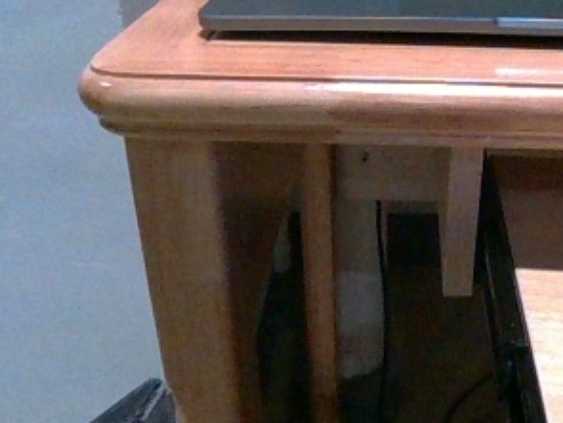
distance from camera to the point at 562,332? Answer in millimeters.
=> 274
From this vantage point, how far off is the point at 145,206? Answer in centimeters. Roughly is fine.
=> 34
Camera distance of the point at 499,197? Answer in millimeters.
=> 354
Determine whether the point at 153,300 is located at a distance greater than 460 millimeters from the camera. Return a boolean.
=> False
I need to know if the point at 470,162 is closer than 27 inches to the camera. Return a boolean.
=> True
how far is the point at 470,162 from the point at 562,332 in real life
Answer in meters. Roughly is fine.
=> 0.08
